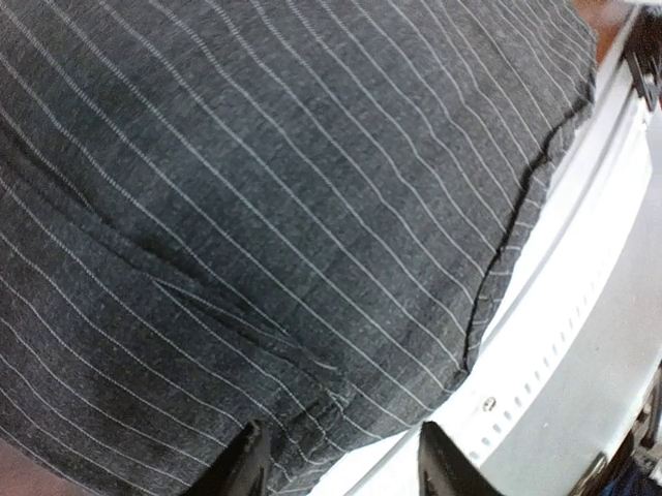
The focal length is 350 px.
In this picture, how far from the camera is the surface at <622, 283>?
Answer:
23.4 centimetres.
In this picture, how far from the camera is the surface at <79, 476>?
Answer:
9.2 centimetres.
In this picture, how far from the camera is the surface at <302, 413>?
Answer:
12.1 centimetres.
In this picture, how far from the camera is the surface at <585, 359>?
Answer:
22.7 centimetres.
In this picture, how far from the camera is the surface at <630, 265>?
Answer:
23.8 centimetres.
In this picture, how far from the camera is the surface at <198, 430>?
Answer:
10.9 centimetres.
